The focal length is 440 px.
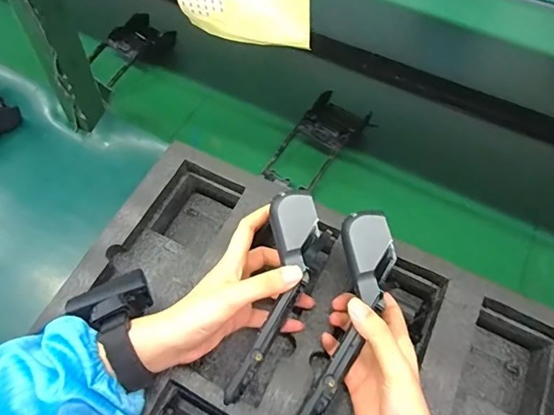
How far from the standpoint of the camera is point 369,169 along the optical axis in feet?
2.002

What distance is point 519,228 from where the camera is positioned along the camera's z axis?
571mm

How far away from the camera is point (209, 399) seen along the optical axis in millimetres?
393

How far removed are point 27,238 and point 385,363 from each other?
0.465 m

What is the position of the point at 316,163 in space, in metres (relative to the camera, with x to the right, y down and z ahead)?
(0.054, -0.062, 0.616)

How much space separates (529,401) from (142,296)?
1.259 ft

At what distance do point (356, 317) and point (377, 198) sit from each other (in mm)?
295

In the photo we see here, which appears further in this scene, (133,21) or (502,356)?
(133,21)

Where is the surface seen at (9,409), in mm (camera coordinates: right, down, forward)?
(-200, 150, 328)

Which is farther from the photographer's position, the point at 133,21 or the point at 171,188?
the point at 133,21

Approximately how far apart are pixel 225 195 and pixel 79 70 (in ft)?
0.808

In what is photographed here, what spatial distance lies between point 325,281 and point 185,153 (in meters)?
0.217

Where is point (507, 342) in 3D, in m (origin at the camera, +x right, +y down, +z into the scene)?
(0.246, 0.144, 0.489)

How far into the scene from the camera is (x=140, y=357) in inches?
13.99

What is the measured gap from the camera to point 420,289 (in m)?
0.485

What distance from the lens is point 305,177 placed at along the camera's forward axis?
2.007 ft

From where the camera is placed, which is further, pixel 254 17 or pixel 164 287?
pixel 164 287

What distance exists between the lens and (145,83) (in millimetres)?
692

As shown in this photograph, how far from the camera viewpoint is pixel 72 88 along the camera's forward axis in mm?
546

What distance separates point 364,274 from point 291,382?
4.95 inches

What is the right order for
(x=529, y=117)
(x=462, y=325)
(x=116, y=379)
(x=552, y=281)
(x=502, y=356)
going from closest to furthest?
(x=116, y=379) < (x=462, y=325) < (x=502, y=356) < (x=552, y=281) < (x=529, y=117)

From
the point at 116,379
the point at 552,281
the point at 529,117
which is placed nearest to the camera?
the point at 116,379

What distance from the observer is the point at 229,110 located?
67.7 cm
